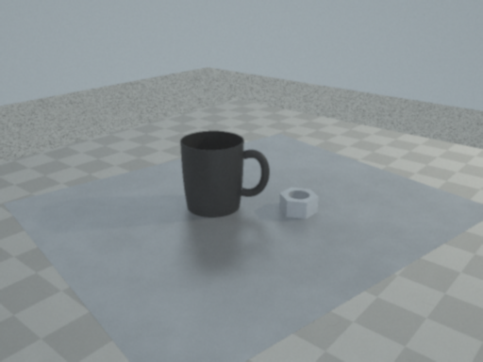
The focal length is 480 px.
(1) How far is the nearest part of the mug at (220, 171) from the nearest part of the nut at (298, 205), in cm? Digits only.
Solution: 1.8
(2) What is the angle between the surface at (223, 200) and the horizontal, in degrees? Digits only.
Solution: 85
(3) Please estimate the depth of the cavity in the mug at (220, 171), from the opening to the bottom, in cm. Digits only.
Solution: 7.5
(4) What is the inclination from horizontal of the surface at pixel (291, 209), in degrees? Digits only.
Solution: 90
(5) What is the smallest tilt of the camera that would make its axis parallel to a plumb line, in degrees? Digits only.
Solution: 67
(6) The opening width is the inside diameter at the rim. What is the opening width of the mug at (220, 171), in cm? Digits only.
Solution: 6.9
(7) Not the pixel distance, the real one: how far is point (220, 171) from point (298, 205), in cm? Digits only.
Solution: 9.7
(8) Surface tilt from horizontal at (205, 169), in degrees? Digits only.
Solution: 89
